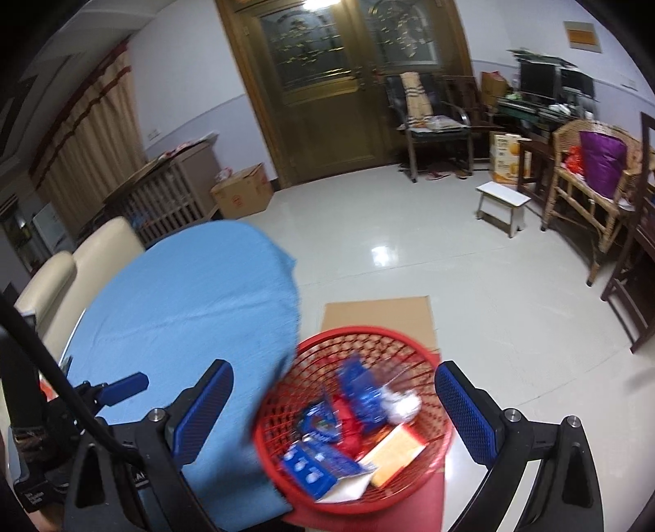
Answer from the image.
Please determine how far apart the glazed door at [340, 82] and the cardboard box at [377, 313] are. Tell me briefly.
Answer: Around 234.8 cm.
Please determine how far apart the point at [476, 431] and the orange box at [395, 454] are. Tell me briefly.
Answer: Around 23.7 cm.
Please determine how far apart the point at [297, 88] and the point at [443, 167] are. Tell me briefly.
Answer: Around 158.5 cm.
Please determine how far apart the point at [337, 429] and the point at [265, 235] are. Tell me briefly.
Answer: Around 39.9 cm.
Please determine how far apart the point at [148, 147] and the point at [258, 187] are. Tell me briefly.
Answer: Around 158.4 cm.
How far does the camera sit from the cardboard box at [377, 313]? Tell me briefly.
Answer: Roughly 50.7 cm from the viewpoint.
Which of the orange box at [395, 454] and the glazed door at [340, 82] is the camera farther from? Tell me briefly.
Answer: The glazed door, it's more distant.
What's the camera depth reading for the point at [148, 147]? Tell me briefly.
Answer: About 197.7 cm.
